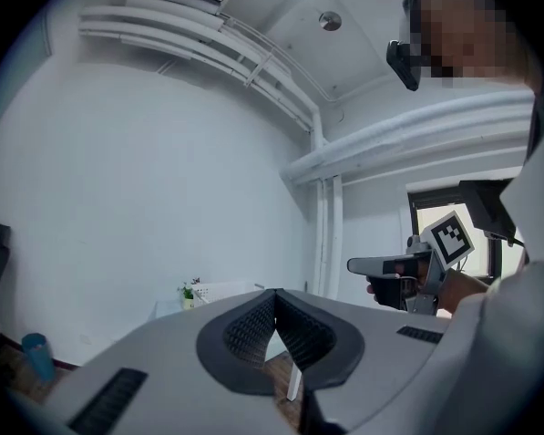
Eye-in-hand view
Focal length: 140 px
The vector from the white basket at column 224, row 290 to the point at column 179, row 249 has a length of 421 mm.
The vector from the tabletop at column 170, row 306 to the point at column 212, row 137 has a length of 1321 mm.
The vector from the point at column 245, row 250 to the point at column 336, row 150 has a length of 1130 mm.
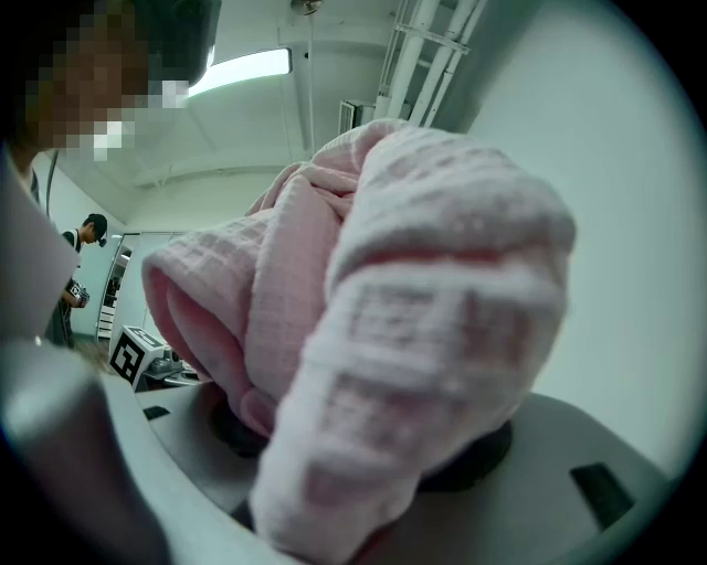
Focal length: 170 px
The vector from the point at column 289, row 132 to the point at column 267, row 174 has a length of 771 mm.
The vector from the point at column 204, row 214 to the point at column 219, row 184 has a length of 563 mm.
